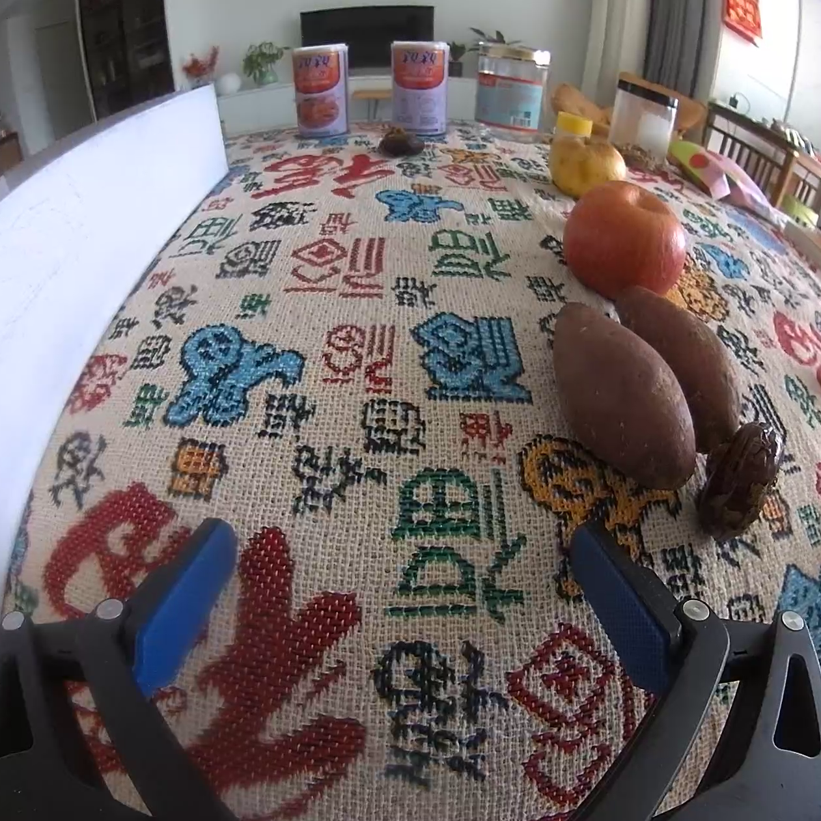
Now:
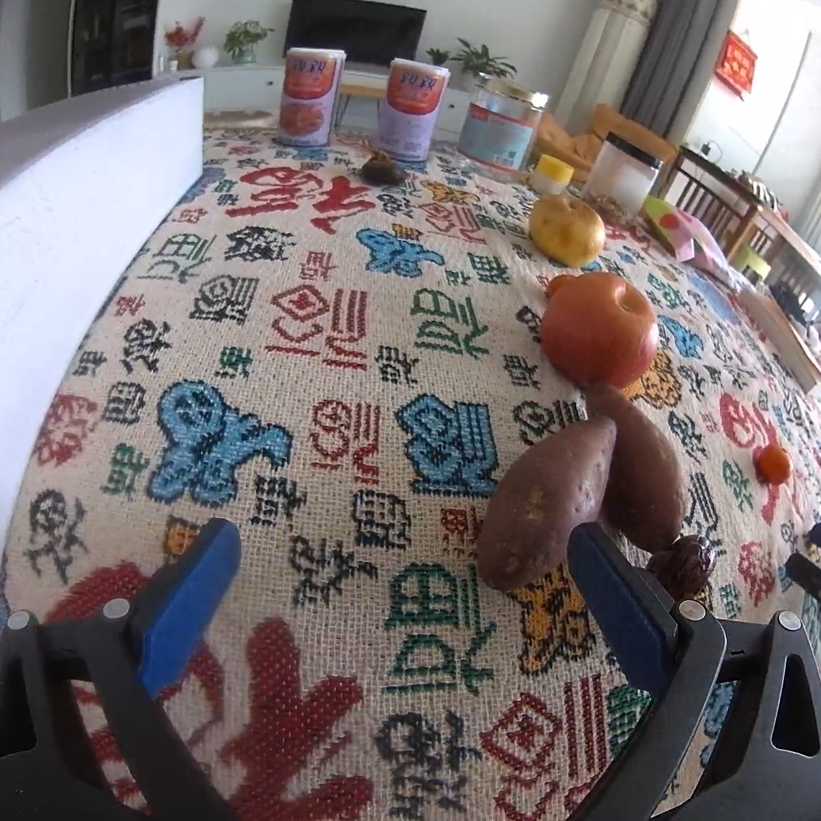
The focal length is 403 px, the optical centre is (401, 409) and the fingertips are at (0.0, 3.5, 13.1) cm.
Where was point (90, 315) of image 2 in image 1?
[126, 291]
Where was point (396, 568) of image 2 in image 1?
[407, 474]
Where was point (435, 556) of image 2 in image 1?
[452, 461]
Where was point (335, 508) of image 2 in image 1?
[344, 417]
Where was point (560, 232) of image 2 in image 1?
[578, 168]
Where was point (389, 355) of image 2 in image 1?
[406, 284]
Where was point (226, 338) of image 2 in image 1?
[247, 289]
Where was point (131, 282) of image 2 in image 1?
[164, 262]
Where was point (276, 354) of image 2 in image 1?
[294, 294]
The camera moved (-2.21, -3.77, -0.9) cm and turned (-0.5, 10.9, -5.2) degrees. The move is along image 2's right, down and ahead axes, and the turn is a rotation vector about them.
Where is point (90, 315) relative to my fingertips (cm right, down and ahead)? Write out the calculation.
Same point in image 1: (126, 291)
Lens distortion: too large to triangulate
Estimated depth ~ 16.2 cm
Right of the camera ~ -16.5 cm
Down from the camera ~ -5.0 cm
Offset = (right, down, depth) - fingertips = (-16.5, -5.0, 16.2) - (0.0, 3.5, 13.1) = (-16.5, -8.5, 3.1) cm
Between the fingers? no
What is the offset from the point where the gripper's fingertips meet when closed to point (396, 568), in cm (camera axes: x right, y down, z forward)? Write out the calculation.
Same point in image 1: (407, 474)
Lens distortion: too large to triangulate
Estimated depth ~ 13.4 cm
Right of the camera ~ -0.2 cm
Down from the camera ~ 5.6 cm
Offset = (right, down, depth) - fingertips = (-0.2, 5.6, 13.4) - (0.0, 3.5, 13.1) = (-0.2, 2.1, 0.3) cm
Between the fingers? no
